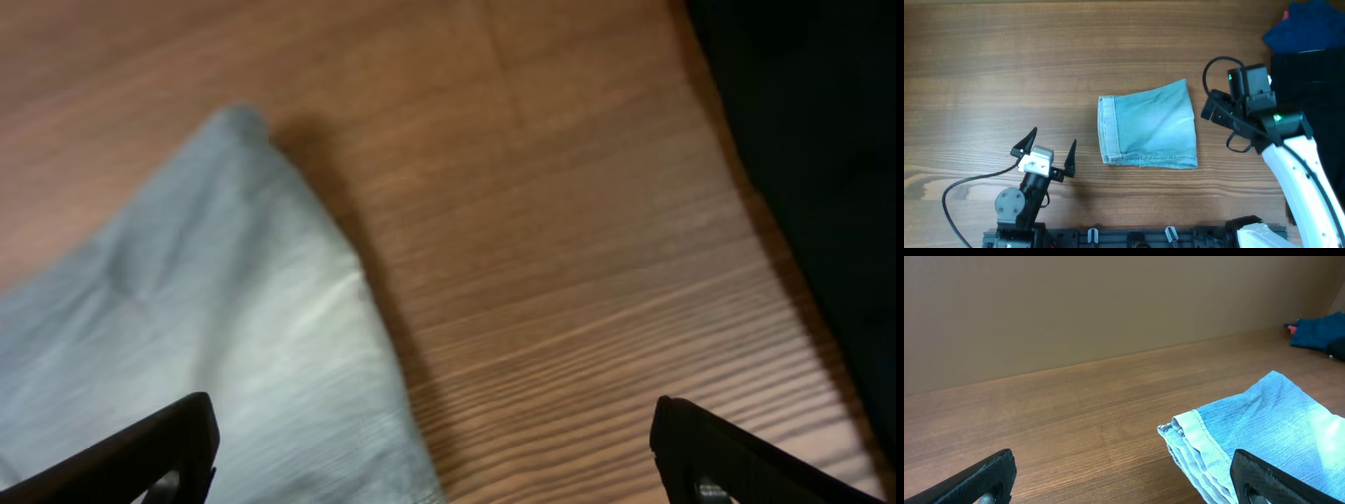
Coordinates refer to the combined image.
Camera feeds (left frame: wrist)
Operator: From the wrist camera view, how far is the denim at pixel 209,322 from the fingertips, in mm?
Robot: About 212 mm
